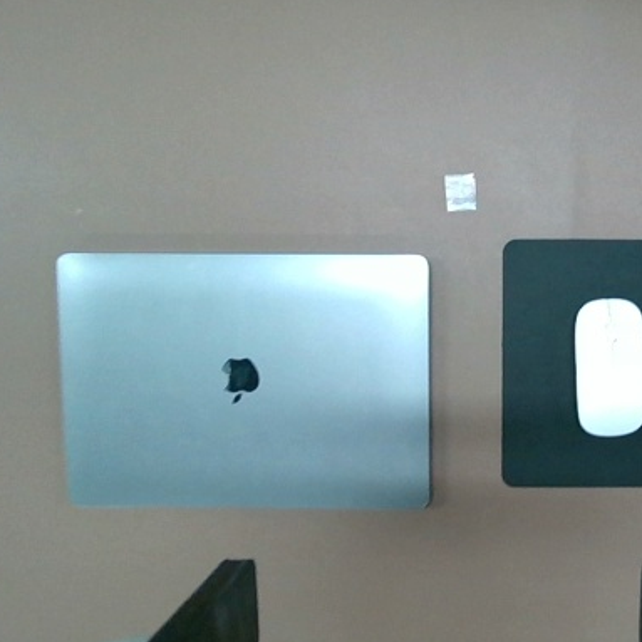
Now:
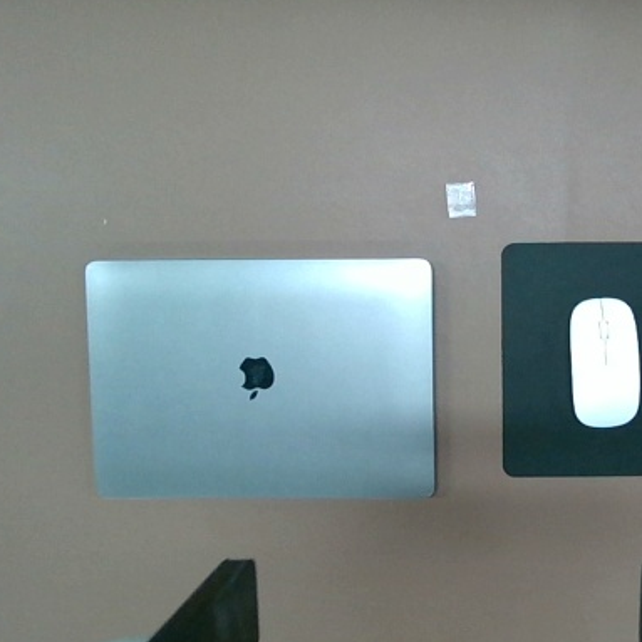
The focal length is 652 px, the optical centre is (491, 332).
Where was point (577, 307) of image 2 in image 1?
[583, 308]
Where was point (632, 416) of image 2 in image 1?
[640, 424]
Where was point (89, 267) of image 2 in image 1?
[61, 260]
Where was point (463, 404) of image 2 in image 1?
[461, 410]
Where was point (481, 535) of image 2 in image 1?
[479, 548]
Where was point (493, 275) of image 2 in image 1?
[494, 273]
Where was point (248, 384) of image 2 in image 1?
[232, 387]
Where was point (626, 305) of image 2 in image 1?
[634, 307]
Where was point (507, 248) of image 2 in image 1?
[509, 245]
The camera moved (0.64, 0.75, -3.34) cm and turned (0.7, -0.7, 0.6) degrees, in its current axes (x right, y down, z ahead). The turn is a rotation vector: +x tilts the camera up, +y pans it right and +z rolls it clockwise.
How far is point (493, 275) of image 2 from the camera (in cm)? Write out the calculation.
Same point in image 1: (494, 273)
Lens distortion: small
Without the rotation = (494, 273) rotated by (-0.7, 0.7, -0.6) degrees = (501, 281)
Shift in x = 501 - 493 = 8 px, too small to triangulate
Depth ~ 56.6 cm
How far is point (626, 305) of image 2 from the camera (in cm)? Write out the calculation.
Same point in image 1: (634, 307)
Lens distortion: small
Without the rotation = (634, 307) rotated by (-0.7, 0.7, -0.6) degrees = (642, 313)
Shift in x = 642 - 626 = 16 px
Pixels from centre = 642 - 491 = 151 px
Depth = (focal length * move right - pixels from centre * move ahead) / shift = (652 * 0.64 - 151 * (-3.34)) / 16 = (417.28 - (-504.34)) / 16 = 921.62 / 16 = 57.6 cm
